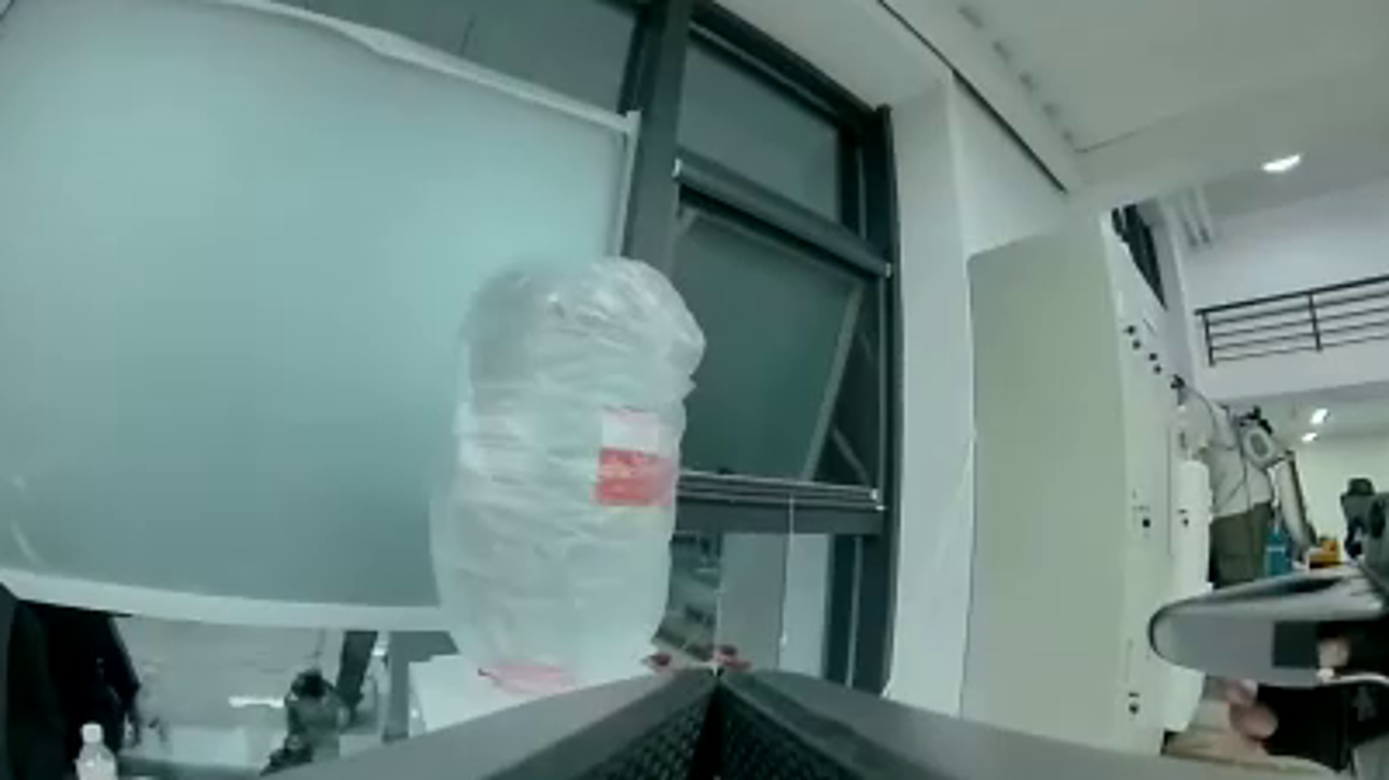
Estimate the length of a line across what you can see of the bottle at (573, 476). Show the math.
Physical size ≈ 23.3 cm
Edge pixels: (453, 460), (676, 491)
Size in pixels = √((676 - 453)² + (491 - 460)²) = 225 px
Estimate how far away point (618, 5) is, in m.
1.328
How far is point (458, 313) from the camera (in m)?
1.006
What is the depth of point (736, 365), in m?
1.426
